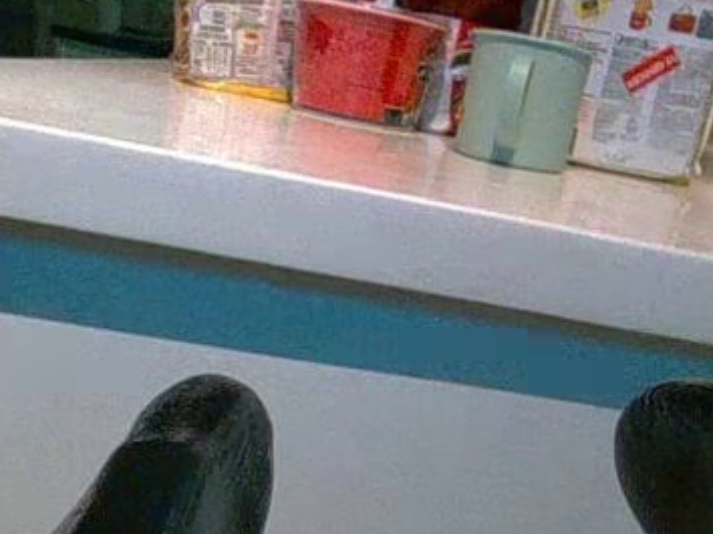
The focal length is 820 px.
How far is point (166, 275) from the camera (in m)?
0.327
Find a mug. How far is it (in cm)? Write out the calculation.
Pixel: (520, 97)
Edge pixels: (467, 90), (577, 114)
Apparent size = √((577 − 467)² + (114 − 90)²) = 113 px
Real size ≈ 7.5 cm
Distance = focal length × real size ÷ apparent size = 820 × 7.5 ÷ 113 = 54.4 cm
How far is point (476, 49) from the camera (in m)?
0.543
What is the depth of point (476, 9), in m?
0.694
